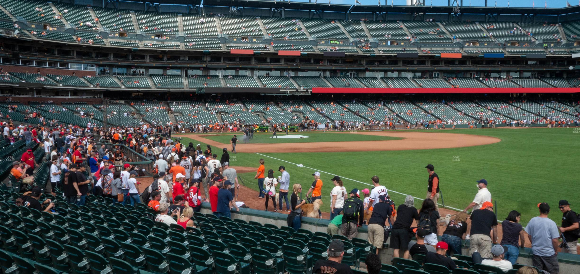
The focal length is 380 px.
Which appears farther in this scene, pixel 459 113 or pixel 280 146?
pixel 459 113

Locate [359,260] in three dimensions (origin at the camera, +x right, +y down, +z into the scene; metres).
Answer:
(1.42, 2.54, 7.79)

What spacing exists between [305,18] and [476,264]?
254ft

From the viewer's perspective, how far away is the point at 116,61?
2454 inches

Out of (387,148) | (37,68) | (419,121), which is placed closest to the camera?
(387,148)

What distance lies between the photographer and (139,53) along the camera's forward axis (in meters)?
64.2

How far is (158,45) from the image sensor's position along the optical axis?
6359 cm

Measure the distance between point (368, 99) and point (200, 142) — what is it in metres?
42.3

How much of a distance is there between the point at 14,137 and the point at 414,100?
64.6m

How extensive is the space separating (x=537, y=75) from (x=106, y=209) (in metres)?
86.8

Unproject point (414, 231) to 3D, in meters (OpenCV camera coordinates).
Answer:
(2.76, 2.08, 8.38)

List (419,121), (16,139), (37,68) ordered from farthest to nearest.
(419,121) > (37,68) > (16,139)

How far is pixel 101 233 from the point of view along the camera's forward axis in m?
8.12

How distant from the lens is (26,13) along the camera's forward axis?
55.4m

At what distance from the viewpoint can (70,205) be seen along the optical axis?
35.8 ft

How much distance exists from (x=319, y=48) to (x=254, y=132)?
943 inches

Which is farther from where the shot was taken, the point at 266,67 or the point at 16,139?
the point at 266,67

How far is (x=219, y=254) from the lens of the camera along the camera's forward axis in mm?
6363

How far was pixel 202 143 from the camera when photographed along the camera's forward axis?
126 ft

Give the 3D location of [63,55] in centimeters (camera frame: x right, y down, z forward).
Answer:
(-3461, -1249, 5800)

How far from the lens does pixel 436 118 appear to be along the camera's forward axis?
6556 cm

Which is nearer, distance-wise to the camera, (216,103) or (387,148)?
(387,148)

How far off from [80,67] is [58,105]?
10495 mm
